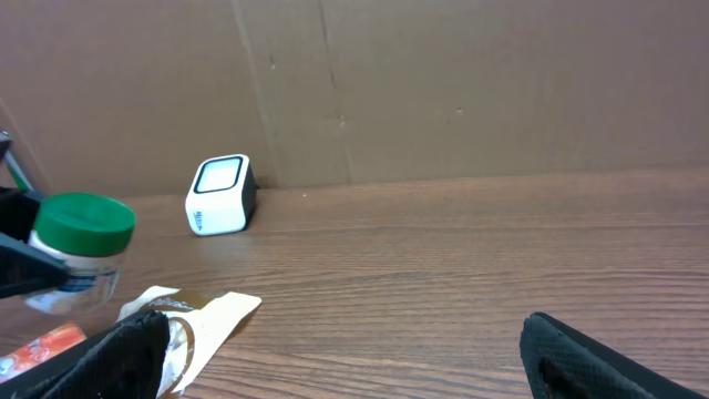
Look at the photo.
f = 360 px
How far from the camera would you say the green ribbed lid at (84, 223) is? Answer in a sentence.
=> The range from the camera to the green ribbed lid at (84, 223) is 28.0 centimetres.
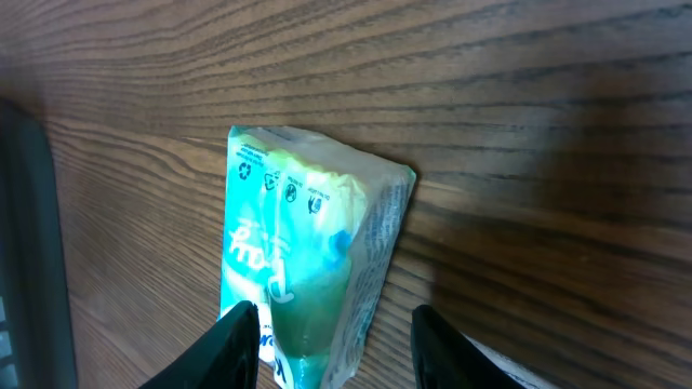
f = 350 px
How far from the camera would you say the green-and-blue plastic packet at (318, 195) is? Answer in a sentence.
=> The range from the camera to the green-and-blue plastic packet at (318, 195) is 8.4 centimetres.
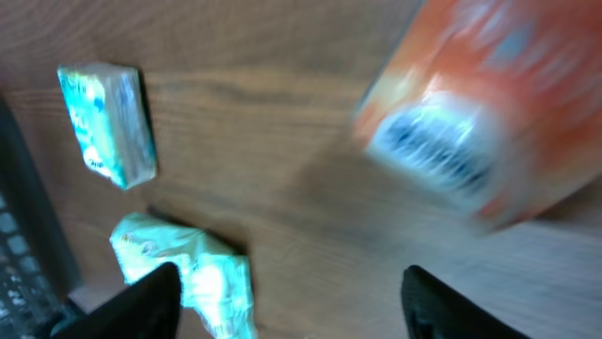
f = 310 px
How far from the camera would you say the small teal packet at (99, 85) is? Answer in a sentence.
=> The range from the camera to the small teal packet at (99, 85) is 17.1 centimetres.
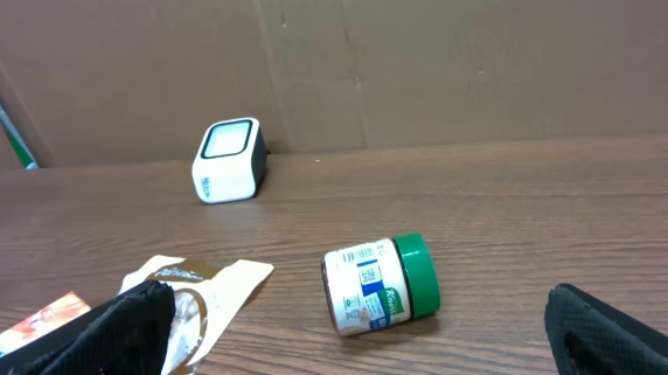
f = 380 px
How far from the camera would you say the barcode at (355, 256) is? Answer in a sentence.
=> The range from the camera to the barcode at (355, 256) is 29.6 centimetres.
